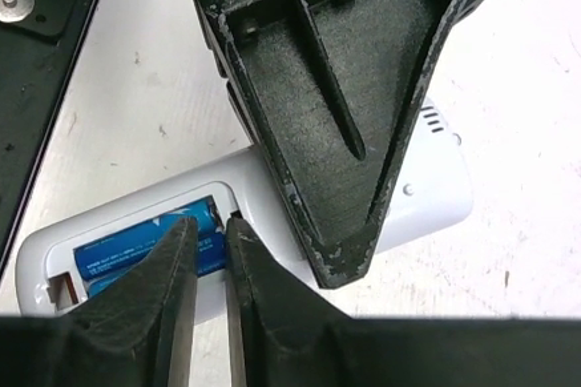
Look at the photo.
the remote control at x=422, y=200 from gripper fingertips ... 0.06 m.
